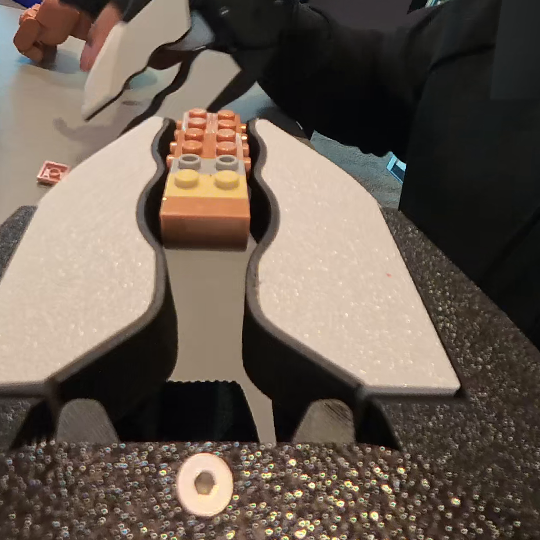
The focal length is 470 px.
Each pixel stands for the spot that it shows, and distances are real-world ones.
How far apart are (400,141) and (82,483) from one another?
0.441 meters

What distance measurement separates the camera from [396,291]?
0.081 metres

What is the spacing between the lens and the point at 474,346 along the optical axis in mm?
76

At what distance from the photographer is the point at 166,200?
9.0 centimetres

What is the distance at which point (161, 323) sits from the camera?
0.247 feet

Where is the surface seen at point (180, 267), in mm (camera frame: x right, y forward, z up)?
(-50, 259, 4)

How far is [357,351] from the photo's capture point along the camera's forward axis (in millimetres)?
73

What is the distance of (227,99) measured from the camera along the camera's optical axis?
27.8 centimetres

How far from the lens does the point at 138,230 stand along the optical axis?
8.5cm

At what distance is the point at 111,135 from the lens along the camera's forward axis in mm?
331

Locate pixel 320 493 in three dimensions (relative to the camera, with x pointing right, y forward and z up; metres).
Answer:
(0.004, 0.056, -0.022)

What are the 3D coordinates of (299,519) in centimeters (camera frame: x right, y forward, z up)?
(0.2, 5.4, -2.3)

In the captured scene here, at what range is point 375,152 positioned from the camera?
1.565 feet
